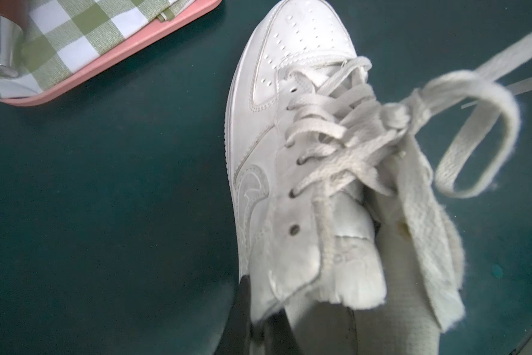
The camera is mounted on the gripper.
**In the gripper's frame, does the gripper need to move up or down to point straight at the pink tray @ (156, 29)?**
Go up.

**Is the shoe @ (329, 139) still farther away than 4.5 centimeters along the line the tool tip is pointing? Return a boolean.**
false

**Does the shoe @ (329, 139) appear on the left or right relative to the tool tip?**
I'd say right.

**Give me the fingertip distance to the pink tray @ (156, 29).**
0.206 meters from the fingertips.

